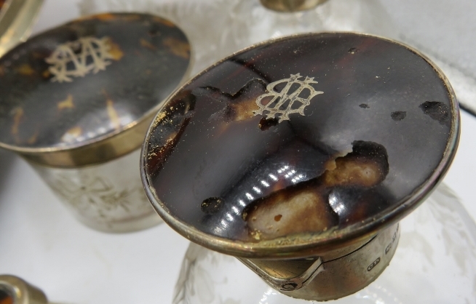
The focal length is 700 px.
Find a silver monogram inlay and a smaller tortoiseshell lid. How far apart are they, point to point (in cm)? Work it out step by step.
Silver monogram inlay: at (287, 97), depth ~ 12.3 cm
Smaller tortoiseshell lid: at (301, 144), depth ~ 11.3 cm
Offset across the image ~ 0.8 cm
Depth offset = 12.3 - 11.3 = 1.0 cm
Total distance = sqrt(offset across the image**2 + depth offset**2) = sqrt(0.8**2 + 1.0**2) = 1.3 cm
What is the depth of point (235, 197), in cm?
11.1
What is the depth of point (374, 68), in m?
0.123
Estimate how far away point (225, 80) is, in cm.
13.3
